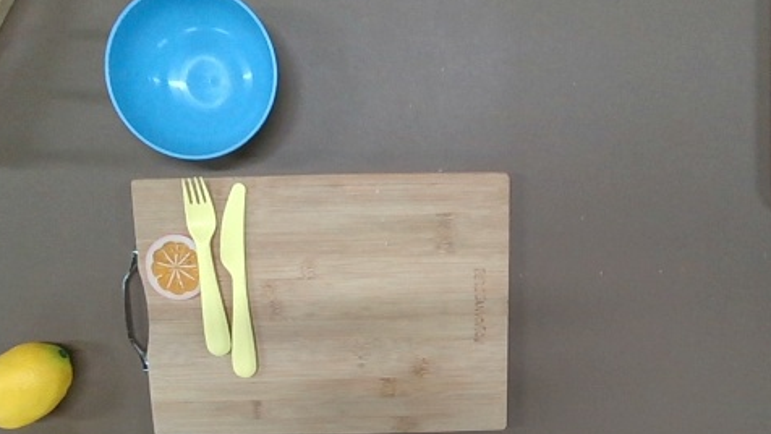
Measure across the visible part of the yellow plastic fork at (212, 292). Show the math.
Real size: about 15.6 cm
Edge pixels: (194, 179), (222, 355)
Size in pixels = sqrt((222 - 194)^2 + (355 - 179)^2) = 178 px
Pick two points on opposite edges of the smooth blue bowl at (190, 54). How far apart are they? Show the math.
Real size: about 13.1 cm
Edge pixels: (106, 70), (276, 70)
Size in pixels = 276 - 106 = 170 px
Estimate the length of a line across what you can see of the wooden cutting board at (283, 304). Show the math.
Real size: about 32.1 cm
Edge pixels: (148, 306), (507, 302)
Size in pixels = sqrt((507 - 148)^2 + (306 - 302)^2) = 359 px
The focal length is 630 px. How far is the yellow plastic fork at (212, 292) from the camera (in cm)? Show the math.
Distance = focal length * real size / size in pixels = 630 * 15.6 / 178 = 55.2 cm
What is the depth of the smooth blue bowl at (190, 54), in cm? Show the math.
Distance = focal length * real size / size in pixels = 630 * 13.1 / 170 = 48.5 cm
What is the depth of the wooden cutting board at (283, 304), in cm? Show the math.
Distance = focal length * real size / size in pixels = 630 * 32.1 / 359 = 56.3 cm
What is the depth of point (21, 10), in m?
0.527
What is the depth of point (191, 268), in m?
0.548
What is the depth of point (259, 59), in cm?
50.8
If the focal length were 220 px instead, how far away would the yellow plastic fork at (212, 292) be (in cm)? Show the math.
Distance = focal length * real size / size in pixels = 220 * 15.6 / 178 = 19.3 cm
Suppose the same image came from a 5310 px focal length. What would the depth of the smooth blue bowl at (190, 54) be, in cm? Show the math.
Distance = focal length * real size / size in pixels = 5310 * 13.1 / 170 = 409.2 cm
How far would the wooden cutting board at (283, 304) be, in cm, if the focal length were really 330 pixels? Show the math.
Distance = focal length * real size / size in pixels = 330 * 32.1 / 359 = 29.5 cm
